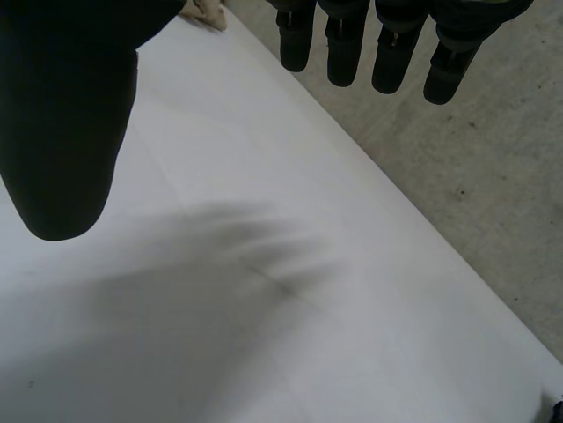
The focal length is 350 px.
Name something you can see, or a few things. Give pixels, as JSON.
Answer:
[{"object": "beige cloth", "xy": [203, 10]}]

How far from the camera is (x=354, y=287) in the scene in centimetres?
28.4

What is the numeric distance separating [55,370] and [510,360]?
45.7cm

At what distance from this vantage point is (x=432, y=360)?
281mm

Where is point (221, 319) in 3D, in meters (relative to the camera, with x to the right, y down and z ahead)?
(-0.029, 0.057, 0.178)

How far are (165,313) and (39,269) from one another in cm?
5.5

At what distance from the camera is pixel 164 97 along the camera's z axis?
1.029ft

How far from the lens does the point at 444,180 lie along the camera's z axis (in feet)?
2.07

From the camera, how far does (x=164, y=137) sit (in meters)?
0.27

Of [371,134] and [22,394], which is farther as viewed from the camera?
[371,134]

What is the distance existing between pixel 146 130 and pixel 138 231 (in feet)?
0.34

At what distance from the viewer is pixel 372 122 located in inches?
27.86

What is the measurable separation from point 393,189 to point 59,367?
1.980 ft

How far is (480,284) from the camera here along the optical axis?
56.2cm

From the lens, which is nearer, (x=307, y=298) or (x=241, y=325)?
(x=241, y=325)

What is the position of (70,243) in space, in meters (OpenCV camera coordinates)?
(-0.094, 0.016, 0.155)

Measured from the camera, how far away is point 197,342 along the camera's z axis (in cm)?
16.0

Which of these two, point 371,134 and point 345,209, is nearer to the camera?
point 345,209
